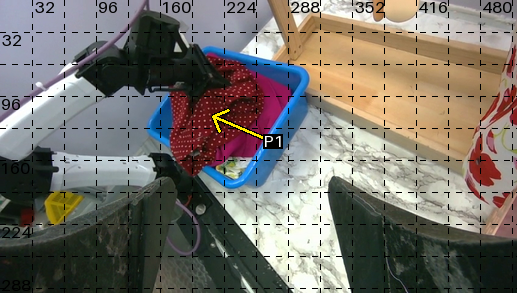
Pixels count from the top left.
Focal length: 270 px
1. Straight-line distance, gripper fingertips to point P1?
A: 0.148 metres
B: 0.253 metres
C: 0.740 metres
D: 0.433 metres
D
